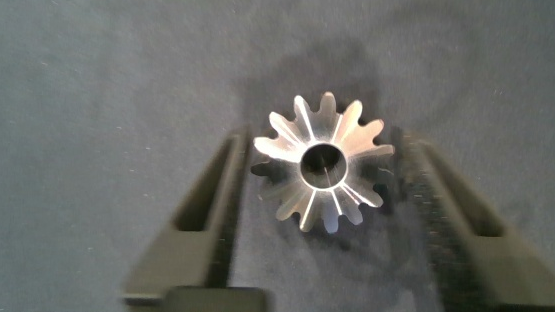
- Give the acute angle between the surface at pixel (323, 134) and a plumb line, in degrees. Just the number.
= 79
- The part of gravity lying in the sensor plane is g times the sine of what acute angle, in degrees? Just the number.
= 13
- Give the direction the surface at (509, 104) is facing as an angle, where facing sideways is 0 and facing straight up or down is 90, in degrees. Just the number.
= 90
